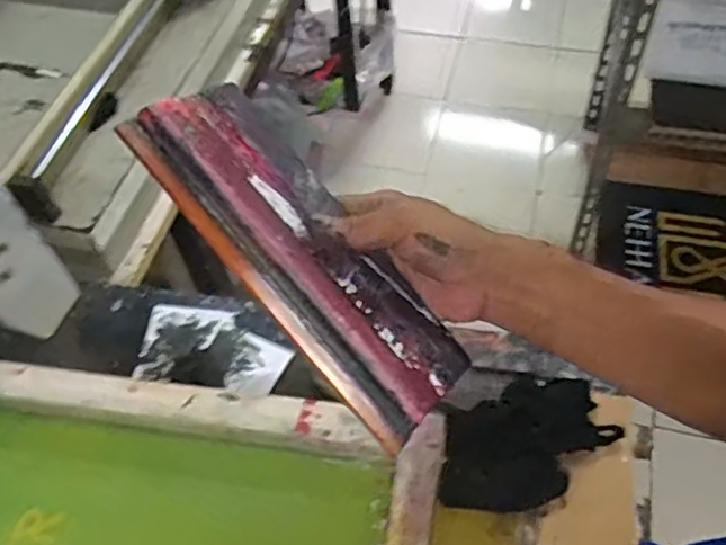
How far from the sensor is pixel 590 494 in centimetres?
56.4

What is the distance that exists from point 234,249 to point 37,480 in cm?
32.8

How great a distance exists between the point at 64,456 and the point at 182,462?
10.3cm

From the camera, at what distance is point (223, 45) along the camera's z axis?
95.7cm

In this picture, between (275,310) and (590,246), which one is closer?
(275,310)

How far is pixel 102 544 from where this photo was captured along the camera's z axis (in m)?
0.537

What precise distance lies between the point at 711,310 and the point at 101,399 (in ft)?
1.521

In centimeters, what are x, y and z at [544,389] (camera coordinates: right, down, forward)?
(15.8, 10.2, 59.3)

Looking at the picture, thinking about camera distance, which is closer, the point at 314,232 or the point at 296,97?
the point at 314,232

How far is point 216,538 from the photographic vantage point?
0.539 meters

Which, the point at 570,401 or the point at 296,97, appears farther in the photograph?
the point at 296,97

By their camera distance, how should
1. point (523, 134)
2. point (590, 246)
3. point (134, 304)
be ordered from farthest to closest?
point (523, 134) > point (590, 246) > point (134, 304)

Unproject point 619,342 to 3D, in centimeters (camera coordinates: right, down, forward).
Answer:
(15.6, 4.3, 41.2)

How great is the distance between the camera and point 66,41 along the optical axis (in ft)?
3.409

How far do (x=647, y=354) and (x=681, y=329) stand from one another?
2.4 centimetres

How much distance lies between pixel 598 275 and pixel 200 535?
0.365 m

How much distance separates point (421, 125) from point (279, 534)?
1.557 meters

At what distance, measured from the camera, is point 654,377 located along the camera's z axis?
41.3 centimetres

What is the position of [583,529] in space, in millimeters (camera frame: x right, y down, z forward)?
(179, 208, 550)

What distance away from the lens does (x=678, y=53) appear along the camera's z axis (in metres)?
1.300

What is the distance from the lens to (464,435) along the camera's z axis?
1.925 feet

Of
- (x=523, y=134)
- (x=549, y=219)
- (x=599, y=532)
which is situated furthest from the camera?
(x=523, y=134)

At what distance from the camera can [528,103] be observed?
2.164 metres
